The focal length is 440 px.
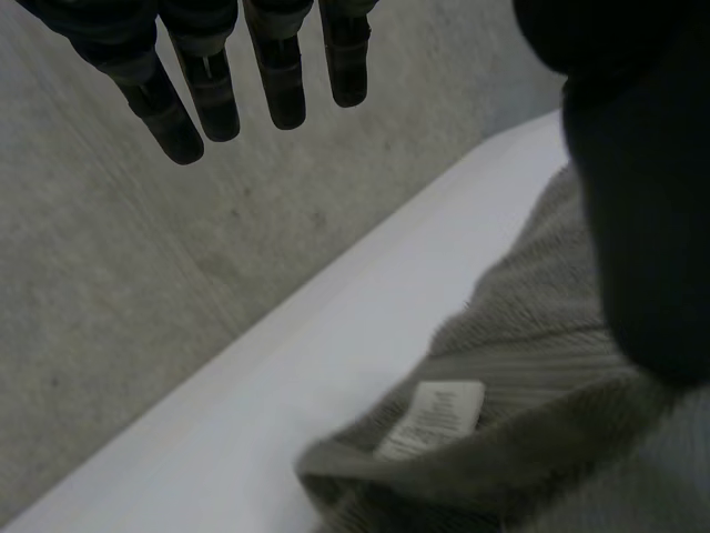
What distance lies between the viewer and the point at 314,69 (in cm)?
72.8

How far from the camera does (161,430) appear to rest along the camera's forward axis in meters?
0.471

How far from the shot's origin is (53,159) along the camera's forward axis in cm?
53.3

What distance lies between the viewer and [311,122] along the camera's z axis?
2.359 feet

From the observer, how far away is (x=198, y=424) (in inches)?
16.64

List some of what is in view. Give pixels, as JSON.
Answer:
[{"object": "label", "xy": [433, 416]}]

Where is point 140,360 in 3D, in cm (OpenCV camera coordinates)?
(-28.4, 11.9, 57.0)

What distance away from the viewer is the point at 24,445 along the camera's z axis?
503 millimetres

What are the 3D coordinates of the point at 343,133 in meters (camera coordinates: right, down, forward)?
(-0.022, -0.235, 0.751)

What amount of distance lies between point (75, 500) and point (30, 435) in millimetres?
131

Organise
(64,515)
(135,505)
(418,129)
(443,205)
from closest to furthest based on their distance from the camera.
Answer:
1. (135,505)
2. (64,515)
3. (443,205)
4. (418,129)

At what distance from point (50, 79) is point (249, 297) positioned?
371 millimetres

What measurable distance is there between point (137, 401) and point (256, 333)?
175 millimetres

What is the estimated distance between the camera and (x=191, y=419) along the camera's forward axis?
0.451 meters

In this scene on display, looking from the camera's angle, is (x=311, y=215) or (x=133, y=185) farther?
(x=311, y=215)

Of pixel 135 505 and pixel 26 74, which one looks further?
pixel 26 74

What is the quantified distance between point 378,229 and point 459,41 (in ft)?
1.571

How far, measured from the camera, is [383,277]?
1.681 ft
